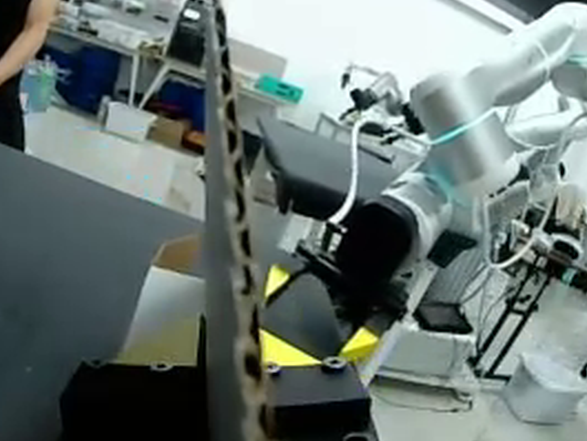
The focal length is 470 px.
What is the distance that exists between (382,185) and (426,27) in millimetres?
3871

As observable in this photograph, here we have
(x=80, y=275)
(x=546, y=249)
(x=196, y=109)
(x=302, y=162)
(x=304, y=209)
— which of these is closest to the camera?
(x=80, y=275)

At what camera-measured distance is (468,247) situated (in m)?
1.482

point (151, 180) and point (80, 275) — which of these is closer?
point (80, 275)

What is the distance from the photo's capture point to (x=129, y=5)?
4312 mm

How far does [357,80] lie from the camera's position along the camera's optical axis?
15.608 ft

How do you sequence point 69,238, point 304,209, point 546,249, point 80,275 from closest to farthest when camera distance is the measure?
1. point 80,275
2. point 69,238
3. point 304,209
4. point 546,249

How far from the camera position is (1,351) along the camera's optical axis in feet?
0.958

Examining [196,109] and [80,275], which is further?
[196,109]

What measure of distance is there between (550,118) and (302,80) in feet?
12.105

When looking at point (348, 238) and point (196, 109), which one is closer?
point (348, 238)

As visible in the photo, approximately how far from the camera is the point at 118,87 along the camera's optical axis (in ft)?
13.885

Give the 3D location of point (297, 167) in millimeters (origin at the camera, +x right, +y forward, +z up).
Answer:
(14, 1444, 164)

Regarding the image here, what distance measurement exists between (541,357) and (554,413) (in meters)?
0.328

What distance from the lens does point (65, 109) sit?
4015 mm

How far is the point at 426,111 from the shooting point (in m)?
0.579

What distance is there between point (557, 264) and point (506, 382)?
66.6 cm

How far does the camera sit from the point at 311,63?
4728mm

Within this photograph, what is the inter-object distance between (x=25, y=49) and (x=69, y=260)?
92.0 cm

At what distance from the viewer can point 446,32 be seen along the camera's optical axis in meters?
4.819

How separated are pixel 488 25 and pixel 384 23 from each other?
1.371 metres

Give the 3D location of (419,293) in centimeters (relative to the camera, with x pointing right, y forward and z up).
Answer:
(43.9, 157.3, -25.9)

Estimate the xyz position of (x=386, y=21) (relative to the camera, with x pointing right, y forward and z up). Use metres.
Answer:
(1.069, 4.698, 2.115)
